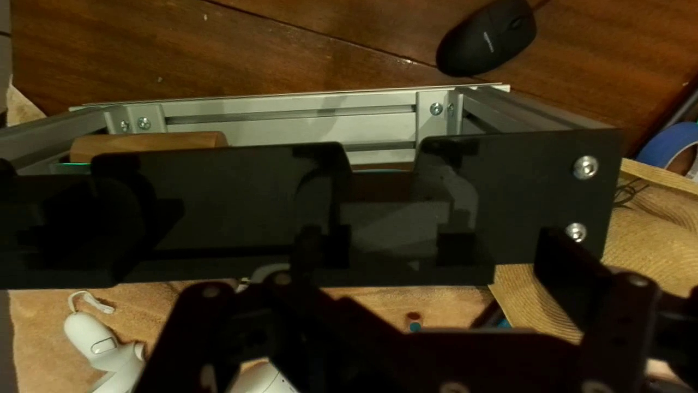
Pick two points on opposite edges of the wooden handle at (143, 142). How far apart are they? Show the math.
Real size ≈ 11.5 cm
Edge pixels: (70, 151), (221, 133)
Size in the image = √((221 − 70)² + (151 − 133)²) = 152 px
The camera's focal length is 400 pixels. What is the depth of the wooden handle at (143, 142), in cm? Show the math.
Distance = focal length × real size ÷ size in the image = 400 × 11.5 ÷ 152 = 30.3 cm
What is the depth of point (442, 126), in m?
0.43
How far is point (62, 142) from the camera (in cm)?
33.4
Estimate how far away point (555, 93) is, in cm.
47.3
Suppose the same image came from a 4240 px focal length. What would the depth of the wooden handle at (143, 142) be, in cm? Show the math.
Distance = focal length × real size ÷ size in the image = 4240 × 11.5 ÷ 152 = 320.8 cm
